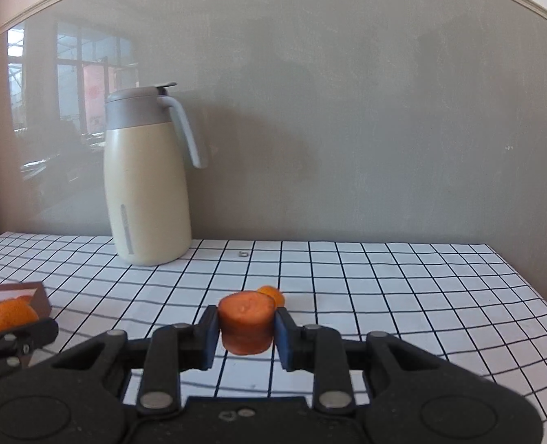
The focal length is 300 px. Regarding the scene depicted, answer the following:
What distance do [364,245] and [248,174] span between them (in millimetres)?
241

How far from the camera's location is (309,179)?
0.530 metres

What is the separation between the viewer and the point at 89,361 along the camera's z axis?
69 mm

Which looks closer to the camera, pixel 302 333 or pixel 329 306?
pixel 302 333

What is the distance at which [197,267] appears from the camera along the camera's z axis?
0.458m

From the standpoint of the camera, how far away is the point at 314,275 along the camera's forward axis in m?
0.441

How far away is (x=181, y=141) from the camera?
48.8 centimetres

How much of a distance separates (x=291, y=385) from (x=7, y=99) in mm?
848

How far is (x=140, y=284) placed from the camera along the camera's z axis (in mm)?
406

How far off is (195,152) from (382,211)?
34.5 cm

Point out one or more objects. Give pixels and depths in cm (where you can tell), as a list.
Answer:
- tiny metal ring (242, 254)
- orange carrot chunk (246, 322): 12.7 cm

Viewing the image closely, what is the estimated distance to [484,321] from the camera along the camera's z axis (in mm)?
317

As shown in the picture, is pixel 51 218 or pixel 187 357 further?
pixel 51 218

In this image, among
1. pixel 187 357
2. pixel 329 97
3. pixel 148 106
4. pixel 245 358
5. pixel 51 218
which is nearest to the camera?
pixel 187 357

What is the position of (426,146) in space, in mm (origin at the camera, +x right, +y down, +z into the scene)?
(280, -140, 495)

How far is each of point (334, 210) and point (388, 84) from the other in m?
0.252

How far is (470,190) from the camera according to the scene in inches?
20.15

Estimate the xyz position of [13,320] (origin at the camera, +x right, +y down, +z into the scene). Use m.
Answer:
(-0.164, 0.060, 0.133)
